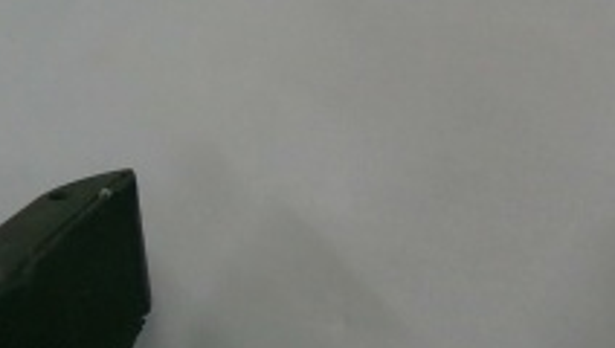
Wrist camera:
Prompt: What's the camera's distance to point [326, 285]? (Unit: inches) Return JSON.
Response: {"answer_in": 4.3}

Prompt: Along the viewing direction, how far away is point [94, 137]? (Unit: inches) Return JSON.
Response: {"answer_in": 5.0}

Prompt: How far away from the viewer does point [358, 91] sit? (Unit: inches) Return JSON.
Response: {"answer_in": 4.8}

Prompt: Find the real distance, not the image one, between point [85, 236] and point [146, 59]. (Unit: inches) Return JSON.
Response: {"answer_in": 2.5}

Prompt: From the camera, how far is point [294, 169]? (Unit: inches) Return JSON.
Response: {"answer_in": 4.7}

Prompt: quick q: point [146, 59] farther from cam than point [85, 236]? Return JSON.
Response: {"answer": true}

Prompt: How far from point [94, 137] is point [445, 42]? (Unit: inches) Return JSON.
Response: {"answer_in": 2.8}

